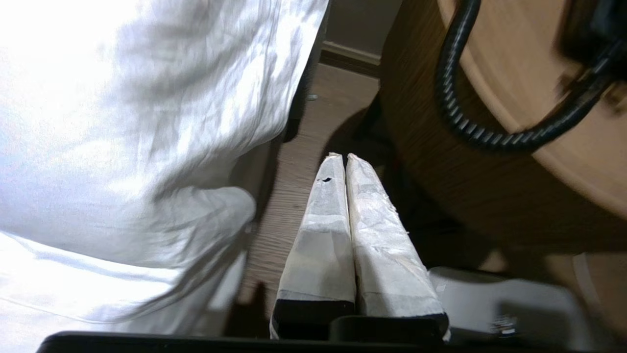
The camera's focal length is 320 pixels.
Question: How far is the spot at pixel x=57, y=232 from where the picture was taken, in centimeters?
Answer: About 16.5 cm

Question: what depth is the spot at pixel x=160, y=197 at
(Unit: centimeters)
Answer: About 17.5 cm

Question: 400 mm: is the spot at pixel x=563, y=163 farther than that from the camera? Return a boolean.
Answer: False

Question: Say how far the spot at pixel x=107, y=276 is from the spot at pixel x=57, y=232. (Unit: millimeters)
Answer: About 43 mm

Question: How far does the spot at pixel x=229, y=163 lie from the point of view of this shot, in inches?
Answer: About 9.2 in

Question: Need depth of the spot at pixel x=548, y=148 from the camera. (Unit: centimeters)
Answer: About 22.8 cm

